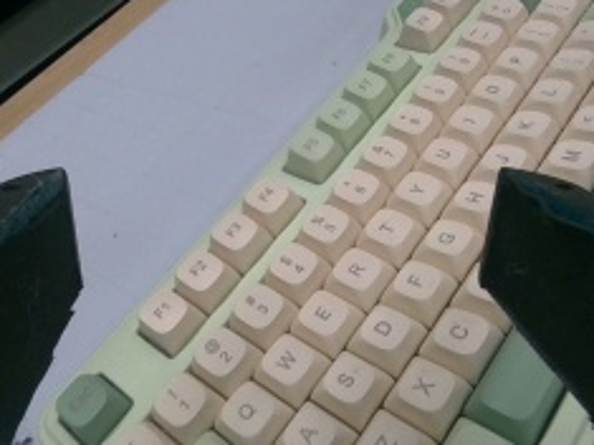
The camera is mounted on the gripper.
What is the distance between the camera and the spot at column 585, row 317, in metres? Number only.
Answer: 0.083
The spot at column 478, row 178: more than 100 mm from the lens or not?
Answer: Yep.
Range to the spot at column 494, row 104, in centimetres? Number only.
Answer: 21.4
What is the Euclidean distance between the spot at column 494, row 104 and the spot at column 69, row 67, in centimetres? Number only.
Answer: 36.9
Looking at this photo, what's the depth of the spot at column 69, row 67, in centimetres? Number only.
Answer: 45.4
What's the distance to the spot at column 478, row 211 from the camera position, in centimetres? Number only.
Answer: 18.2
